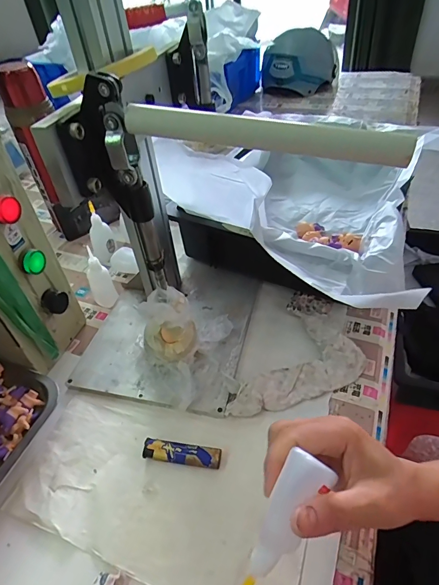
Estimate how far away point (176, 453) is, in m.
0.379
